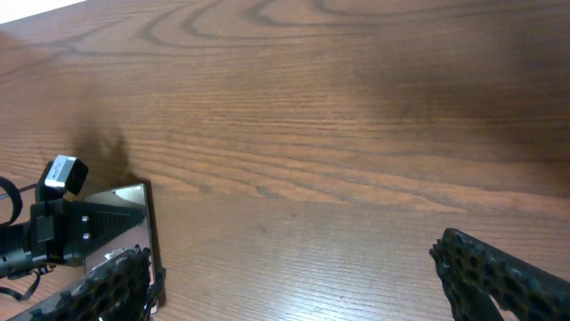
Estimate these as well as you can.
[INFO] camera range to the spot at pixel 73,248: 31.8 cm
[INFO] camera range to the spot at pixel 56,126: 50.1 cm
[INFO] camera range to the spot at pixel 74,58: 52.5 cm
[INFO] camera range to the spot at pixel 50,40: 56.7 cm
